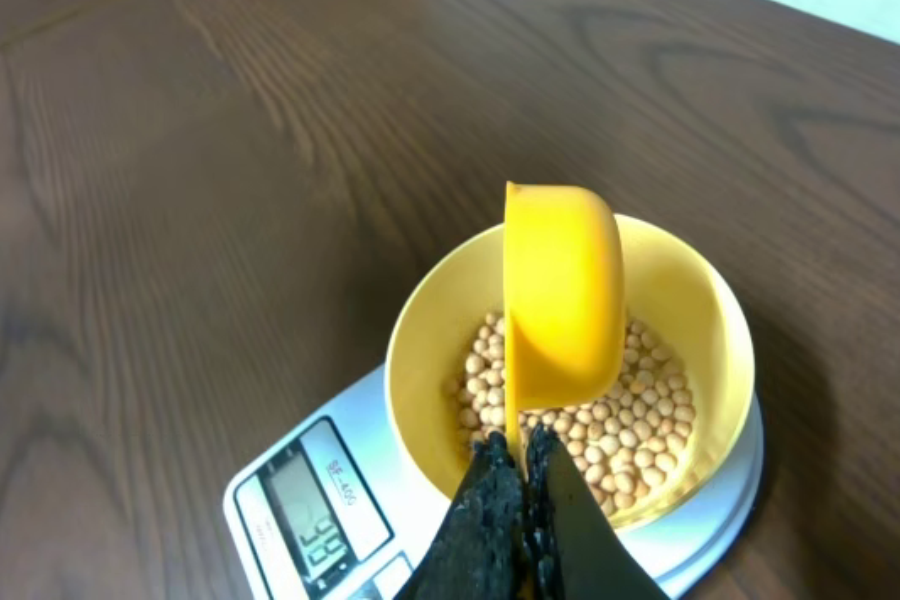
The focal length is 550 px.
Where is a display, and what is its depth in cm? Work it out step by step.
Location: (309, 523)
Edge pixels: (283, 527), (327, 506)
Size in pixels = sqrt((327 - 283)^2 + (527 - 506)^2) = 49 px
Real size: about 2.1 cm
Distance = focal length * real size / size in pixels = 550 * 2.1 / 49 = 23.6 cm
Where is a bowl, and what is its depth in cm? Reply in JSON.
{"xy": [681, 298], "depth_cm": 19.7}
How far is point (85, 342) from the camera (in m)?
0.339
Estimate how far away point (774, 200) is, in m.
0.304
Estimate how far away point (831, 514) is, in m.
0.211
